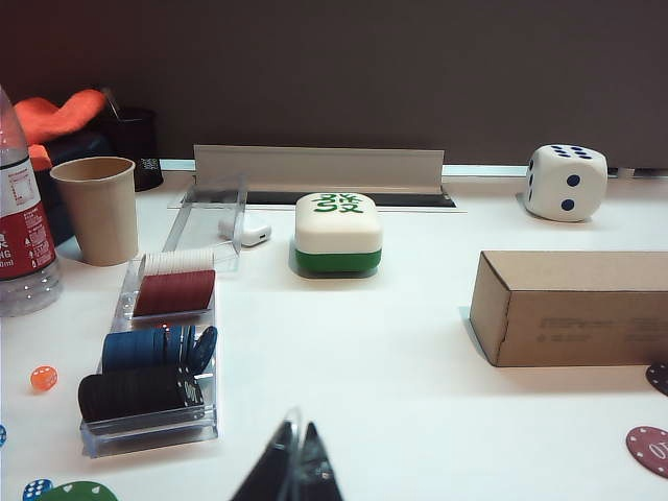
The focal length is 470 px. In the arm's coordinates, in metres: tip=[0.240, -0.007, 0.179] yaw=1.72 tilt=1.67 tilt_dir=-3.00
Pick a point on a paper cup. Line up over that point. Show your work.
Paper cup: at (96, 209)
Spot straight below the gripper: below the image
Gap right in the image ≈ -0.225 m
Gap up in the image ≈ 0.356 m
Image right, in the arm's axes = (cos(yaw), sin(yaw)) = (cos(1.72), sin(1.72)) = (-0.149, 0.989)
Image up, in the arm's axes = (-sin(yaw), cos(yaw)) = (-0.989, -0.149)
Move = gap right × image right + gap up × image up = -0.225 × (-0.149, 0.989) + 0.356 × (-0.989, -0.149) = (-0.319, -0.276) m
New position = tip + move = (0.240, -0.007) + (-0.319, -0.276) = (-0.079, -0.283) m
Length of the move = √((-0.319)² + (-0.276)²) = 0.422 m
Lined up to begin with (within 0.02 m)? 0.422 ≥ 0.02, so no
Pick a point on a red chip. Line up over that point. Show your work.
Red chip: at (648, 451)
Spot straight below the gripper: below the image
Gap right in the image ≈ 0.196 m
Gap up in the image ≈ 0.148 m
Image right, in the arm's axes = (cos(yaw), sin(yaw)) = (cos(1.72), sin(1.72)) = (-0.149, 0.989)
Image up, in the arm's axes = (-sin(yaw), cos(yaw)) = (-0.989, -0.149)
Move = gap right × image right + gap up × image up = 0.196 × (-0.149, 0.989) + 0.148 × (-0.989, -0.149) = (-0.176, 0.172) m
New position = tip + move = (0.240, -0.007) + (-0.176, 0.172) = (0.064, 0.165) m
Length of the move = √((-0.176)² + 0.172²) = 0.246 m
Lined up to begin with (within 0.02 m)? 0.246 ≥ 0.02, so no
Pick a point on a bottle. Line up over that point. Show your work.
Bottle: at (21, 229)
Spot straight below the gripper: below the image
Gap right in the image ≈ -0.245 m
Gap up in the image ≈ 0.280 m
Image right, in the arm's axes = (cos(yaw), sin(yaw)) = (cos(1.72), sin(1.72)) = (-0.149, 0.989)
Image up, in the arm's axes = (-sin(yaw), cos(yaw)) = (-0.989, -0.149)
Move = gap right × image right + gap up × image up = -0.245 × (-0.149, 0.989) + 0.280 × (-0.989, -0.149) = (-0.240, -0.284) m
New position = tip + move = (0.240, -0.007) + (-0.240, -0.284) = (0.000, -0.291) m
Length of the move = √((-0.240)² + (-0.284)²) = 0.372 m
Lined up to begin with (within 0.02 m)? 0.372 ≥ 0.02, so no
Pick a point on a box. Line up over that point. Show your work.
Box: at (569, 309)
Spot straight below the gripper: below the image
Gap right in the image ≈ 0.169 m
Gap up in the image ≈ 0.225 m
Image right, in the arm's axes = (cos(yaw), sin(yaw)) = (cos(1.72), sin(1.72)) = (-0.149, 0.989)
Image up, in the arm's axes = (-sin(yaw), cos(yaw)) = (-0.989, -0.149)
Move = gap right × image right + gap up × image up = 0.169 × (-0.149, 0.989) + 0.225 × (-0.989, -0.149) = (-0.248, 0.134) m
New position = tip + move = (0.240, -0.007) + (-0.248, 0.134) = (-0.008, 0.127) m
Length of the move = √((-0.248)² + 0.134²) = 0.282 m
Lined up to begin with (within 0.02 m)? 0.282 ≥ 0.02, so no
